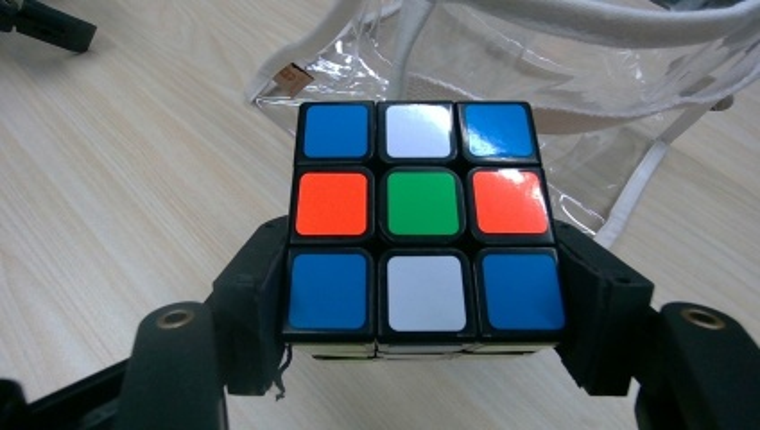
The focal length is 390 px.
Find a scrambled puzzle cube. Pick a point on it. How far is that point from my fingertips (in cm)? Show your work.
Where the fingertips would meet: pixel (410, 237), depth ~ 11.2 cm
Scrambled puzzle cube: pixel (423, 278), depth ~ 6.7 cm
Forward = object depth - fingertip depth = 6.7 - 11.2 = -4.5 cm
Right of the fingertips ~ -0.1 cm
Down from the fingertips ~ 0.4 cm
Distance = sqrt(forward**2 + right**2 + down**2) = sqrt((-4.5)**2 + (-0.1)**2 + 0.4**2) = 4.5 cm
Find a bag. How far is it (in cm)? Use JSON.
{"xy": [621, 67], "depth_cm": 33.1}
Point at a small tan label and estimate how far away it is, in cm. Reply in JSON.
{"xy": [291, 77], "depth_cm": 25.5}
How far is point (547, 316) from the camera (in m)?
0.066
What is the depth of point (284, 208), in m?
0.241
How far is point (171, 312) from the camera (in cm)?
6.2
